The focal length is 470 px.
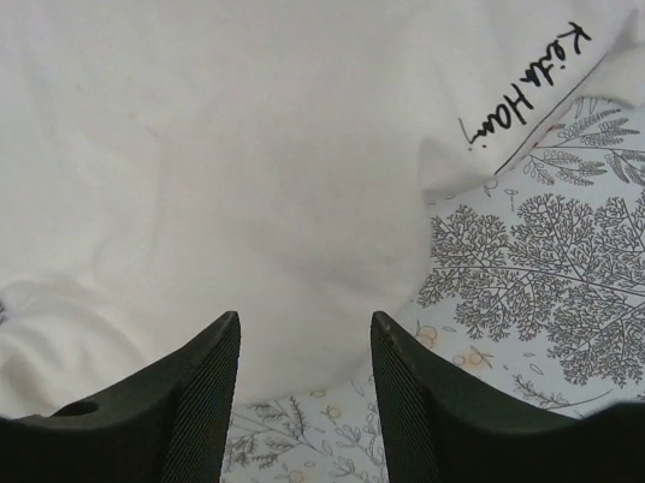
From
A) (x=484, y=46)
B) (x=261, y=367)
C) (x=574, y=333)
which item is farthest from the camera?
(x=261, y=367)

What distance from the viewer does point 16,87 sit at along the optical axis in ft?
0.848

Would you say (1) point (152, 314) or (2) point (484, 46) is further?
(1) point (152, 314)

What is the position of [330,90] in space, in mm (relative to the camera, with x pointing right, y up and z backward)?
(4, 75, -240)

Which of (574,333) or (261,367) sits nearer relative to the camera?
(574,333)

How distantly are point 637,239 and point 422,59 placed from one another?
5.48 inches

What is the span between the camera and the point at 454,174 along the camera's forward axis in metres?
0.239

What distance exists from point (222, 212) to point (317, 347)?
9.5cm

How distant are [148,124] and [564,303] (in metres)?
0.241

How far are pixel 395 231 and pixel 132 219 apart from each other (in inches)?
5.82

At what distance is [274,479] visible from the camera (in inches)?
11.69

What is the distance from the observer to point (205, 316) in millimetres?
276

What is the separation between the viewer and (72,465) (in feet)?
0.154

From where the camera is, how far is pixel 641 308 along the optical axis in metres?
0.245

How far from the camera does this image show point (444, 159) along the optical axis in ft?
0.781

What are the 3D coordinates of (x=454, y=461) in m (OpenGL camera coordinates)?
(0.017, -0.029, -0.062)

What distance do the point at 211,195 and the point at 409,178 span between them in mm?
107

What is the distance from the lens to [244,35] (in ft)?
0.784

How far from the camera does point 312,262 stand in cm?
26.1

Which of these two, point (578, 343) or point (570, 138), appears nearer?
point (570, 138)

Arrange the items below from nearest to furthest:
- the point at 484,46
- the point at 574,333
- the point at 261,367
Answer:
1. the point at 484,46
2. the point at 574,333
3. the point at 261,367

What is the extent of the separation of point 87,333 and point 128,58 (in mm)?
163

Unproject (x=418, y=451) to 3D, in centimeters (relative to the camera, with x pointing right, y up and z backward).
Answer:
(1.7, -3.7, -8.2)
